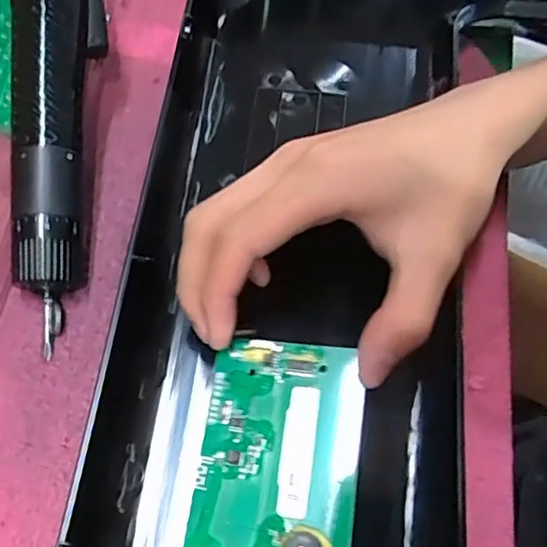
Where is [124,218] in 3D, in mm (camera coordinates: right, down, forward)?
(-77, -28, 307)

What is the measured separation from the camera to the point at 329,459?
224 mm

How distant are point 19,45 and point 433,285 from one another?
214mm

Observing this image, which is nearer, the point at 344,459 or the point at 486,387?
the point at 344,459

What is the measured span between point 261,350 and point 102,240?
0.11m

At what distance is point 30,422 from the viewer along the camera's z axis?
9.93 inches

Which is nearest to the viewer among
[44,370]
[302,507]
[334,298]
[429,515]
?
[302,507]

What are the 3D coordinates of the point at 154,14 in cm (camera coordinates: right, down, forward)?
(-7.3, -15.5, 37.3)

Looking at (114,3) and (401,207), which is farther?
(114,3)

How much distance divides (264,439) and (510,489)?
10.6 cm

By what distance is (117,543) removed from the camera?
22.6cm

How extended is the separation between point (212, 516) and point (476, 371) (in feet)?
0.44

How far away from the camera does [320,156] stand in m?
0.23

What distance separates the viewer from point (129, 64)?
1.162 ft

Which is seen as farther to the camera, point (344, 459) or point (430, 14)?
point (430, 14)

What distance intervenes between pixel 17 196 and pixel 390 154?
16.3 centimetres

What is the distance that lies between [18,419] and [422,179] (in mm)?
196

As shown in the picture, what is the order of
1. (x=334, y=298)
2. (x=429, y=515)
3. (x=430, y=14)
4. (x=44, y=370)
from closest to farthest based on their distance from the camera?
(x=429, y=515), (x=44, y=370), (x=334, y=298), (x=430, y=14)

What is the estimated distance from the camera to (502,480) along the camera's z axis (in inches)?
9.88

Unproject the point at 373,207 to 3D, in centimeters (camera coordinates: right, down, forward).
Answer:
(3.6, -2.3, 22.9)

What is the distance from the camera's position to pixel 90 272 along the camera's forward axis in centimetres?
29.3

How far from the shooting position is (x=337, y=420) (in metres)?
0.23

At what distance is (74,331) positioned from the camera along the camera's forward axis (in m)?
0.28
